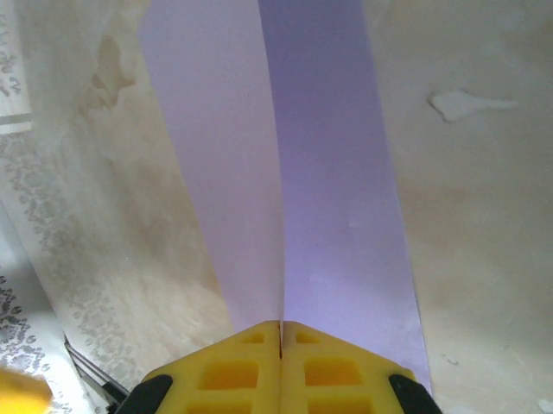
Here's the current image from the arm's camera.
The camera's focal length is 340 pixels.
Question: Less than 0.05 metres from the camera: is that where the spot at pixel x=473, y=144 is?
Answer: Nope

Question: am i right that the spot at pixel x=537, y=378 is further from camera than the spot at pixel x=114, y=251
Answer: Nope

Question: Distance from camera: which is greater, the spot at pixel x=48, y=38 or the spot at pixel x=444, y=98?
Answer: The spot at pixel x=48, y=38

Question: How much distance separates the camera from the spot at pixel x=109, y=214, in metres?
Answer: 0.235 metres

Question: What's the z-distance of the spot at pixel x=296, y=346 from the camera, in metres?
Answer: 0.075 metres

